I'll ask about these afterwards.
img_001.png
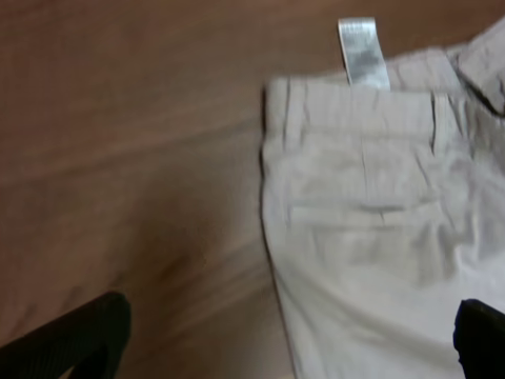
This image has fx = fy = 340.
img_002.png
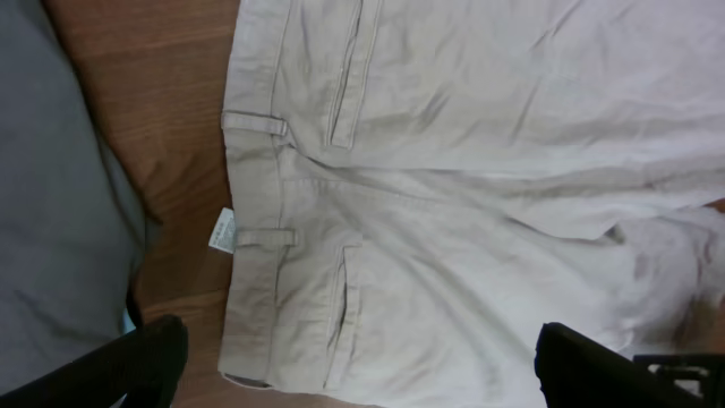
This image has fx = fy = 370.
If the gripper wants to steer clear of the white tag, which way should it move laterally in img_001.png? left
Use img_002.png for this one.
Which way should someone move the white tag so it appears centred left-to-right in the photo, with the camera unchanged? right
